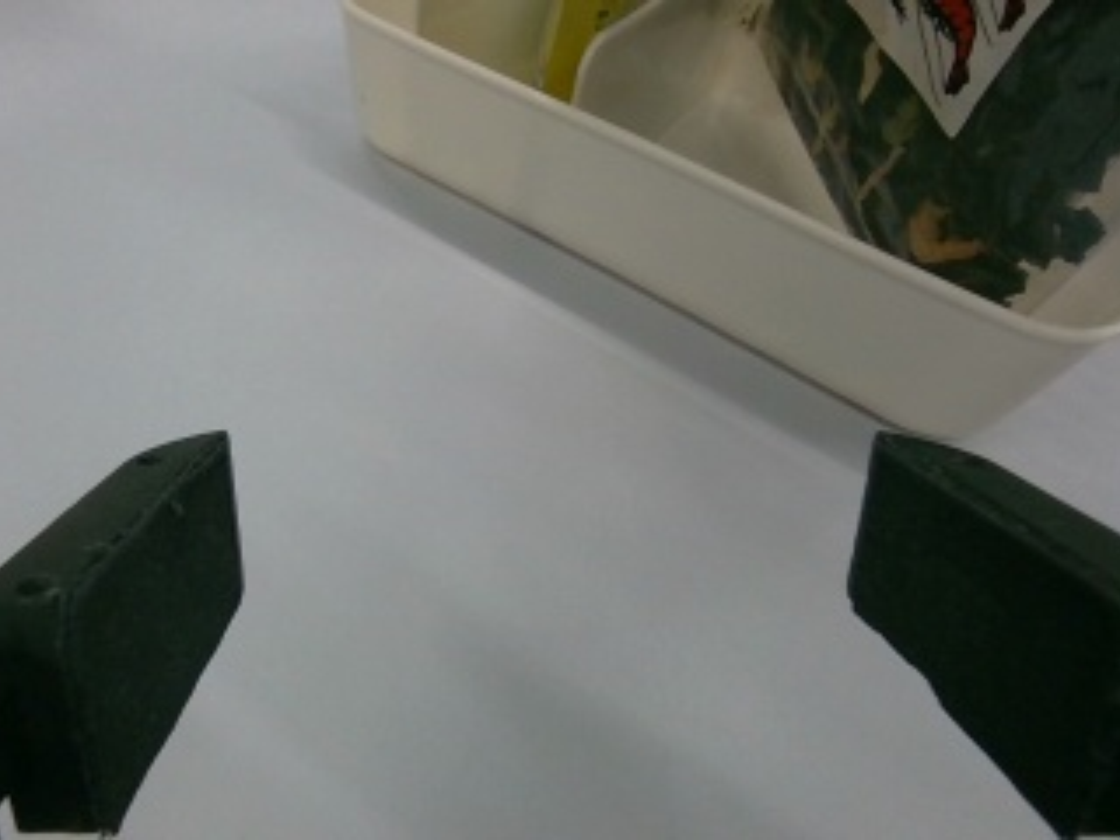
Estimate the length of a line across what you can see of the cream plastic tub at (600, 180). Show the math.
True span ≈ 20.2 cm
Edges: (350, 55), (1096, 346)
Span in pixels = √((1096 − 350)² + (346 − 55)²) = 801 px
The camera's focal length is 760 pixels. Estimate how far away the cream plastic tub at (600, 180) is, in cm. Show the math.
Depth = focal length × true span ÷ span in pixels = 760 × 20.2 ÷ 801 = 19.2 cm
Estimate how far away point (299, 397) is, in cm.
19.1
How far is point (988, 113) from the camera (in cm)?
15.7
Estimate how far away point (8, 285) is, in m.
0.203
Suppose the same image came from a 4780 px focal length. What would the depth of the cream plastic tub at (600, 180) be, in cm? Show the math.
Depth = focal length × true span ÷ span in pixels = 4780 × 20.2 ÷ 801 = 120.5 cm
